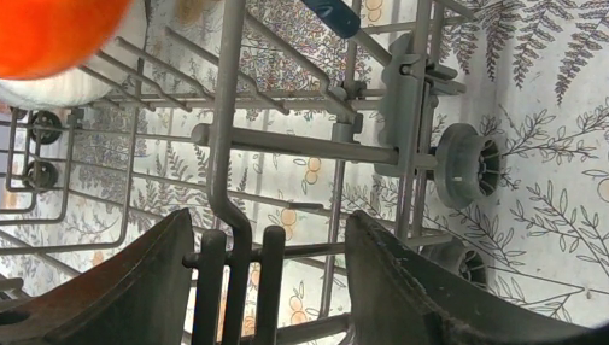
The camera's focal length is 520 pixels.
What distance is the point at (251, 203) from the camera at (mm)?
337 mm

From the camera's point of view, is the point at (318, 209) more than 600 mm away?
no

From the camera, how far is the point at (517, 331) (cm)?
6.7 cm

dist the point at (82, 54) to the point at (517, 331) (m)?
0.219 m

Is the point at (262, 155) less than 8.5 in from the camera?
no

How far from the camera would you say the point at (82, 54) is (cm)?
22.9 cm

